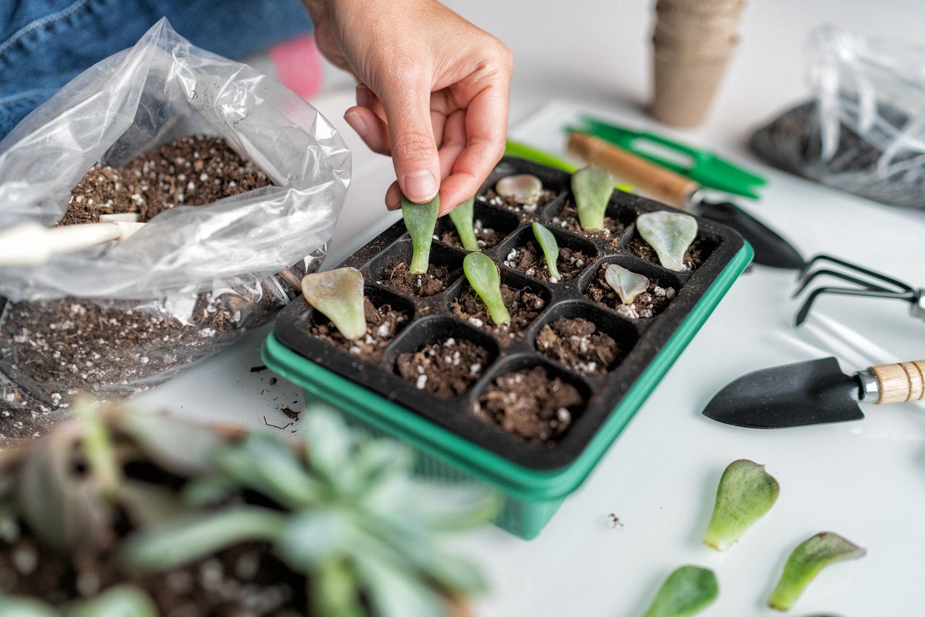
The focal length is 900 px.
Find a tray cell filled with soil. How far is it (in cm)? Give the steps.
Pixel: (444, 356)
Endpoints: (395, 359), (497, 354)
Size in the image = √((497 − 395)² + (359 − 354)²) = 102 px
Real size ≈ 4.1 cm
Distance from the camera = focal length × real size / size in the image = 900 × 4.1 / 102 = 36.2 cm
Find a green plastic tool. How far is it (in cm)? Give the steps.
Pixel: (676, 156)
Endpoints: (569, 127), (759, 186)
Size in the image = √((759 − 569)² + (186 − 127)²) = 199 px
Real size ≈ 12.7 cm
Distance from the camera = focal length × real size / size in the image = 900 × 12.7 / 199 = 57.4 cm
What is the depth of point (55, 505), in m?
0.244
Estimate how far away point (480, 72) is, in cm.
45.6
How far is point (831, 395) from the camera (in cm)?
39.2
